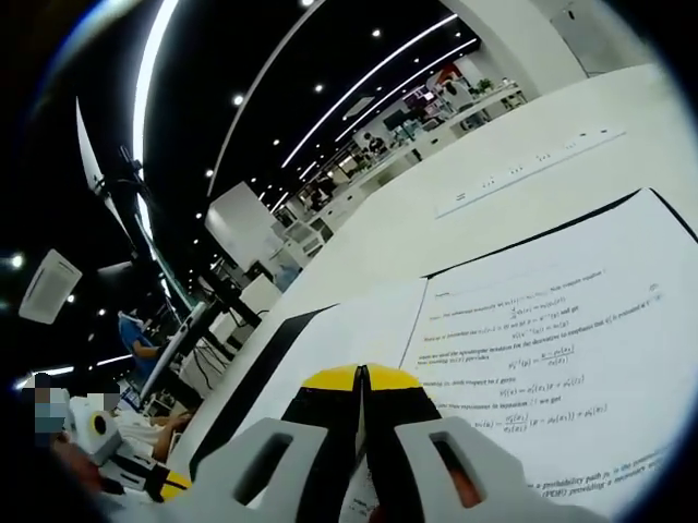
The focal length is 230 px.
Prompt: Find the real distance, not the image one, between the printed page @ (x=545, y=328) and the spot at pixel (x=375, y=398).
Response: 0.083 m

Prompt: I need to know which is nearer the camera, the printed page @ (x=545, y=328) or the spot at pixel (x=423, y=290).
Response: the printed page @ (x=545, y=328)

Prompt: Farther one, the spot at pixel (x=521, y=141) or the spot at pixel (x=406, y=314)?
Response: the spot at pixel (x=521, y=141)

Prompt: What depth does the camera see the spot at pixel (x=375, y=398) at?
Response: 0.078 m

